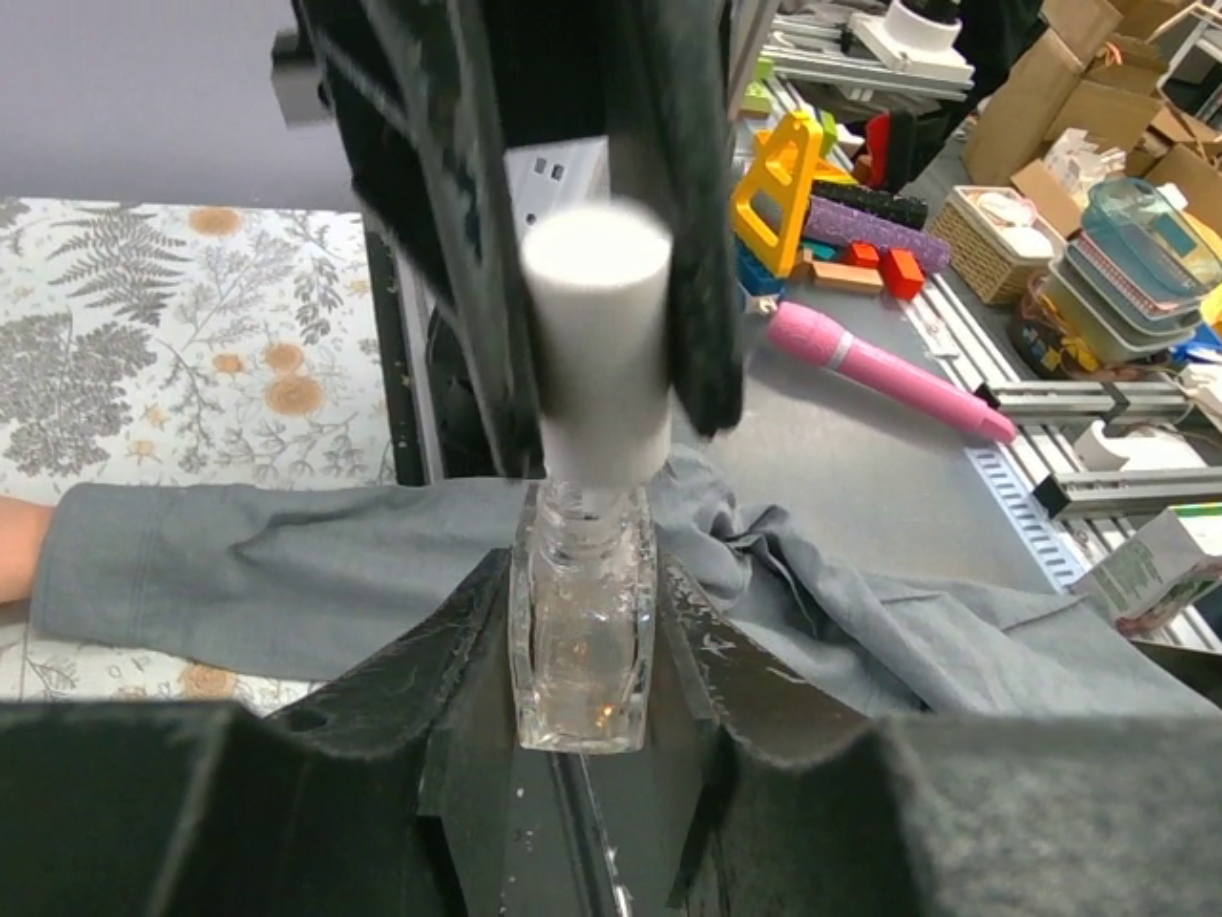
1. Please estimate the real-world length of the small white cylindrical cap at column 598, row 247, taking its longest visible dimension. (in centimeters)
3 centimeters.
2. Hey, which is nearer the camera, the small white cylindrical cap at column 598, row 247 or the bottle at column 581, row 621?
The small white cylindrical cap.
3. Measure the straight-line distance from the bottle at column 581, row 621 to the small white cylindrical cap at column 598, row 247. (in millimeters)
55 millimeters.
